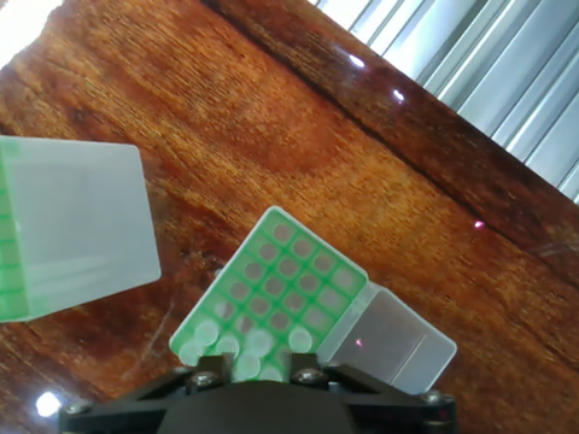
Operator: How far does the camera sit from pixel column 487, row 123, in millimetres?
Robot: 522
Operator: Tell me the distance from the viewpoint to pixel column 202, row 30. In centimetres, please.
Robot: 50.9
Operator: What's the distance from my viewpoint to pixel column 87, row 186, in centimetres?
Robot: 41.4
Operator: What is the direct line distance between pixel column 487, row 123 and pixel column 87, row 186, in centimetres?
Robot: 36.4
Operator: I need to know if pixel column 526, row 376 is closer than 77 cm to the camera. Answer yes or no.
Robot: yes
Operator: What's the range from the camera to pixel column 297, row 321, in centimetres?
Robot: 37.6
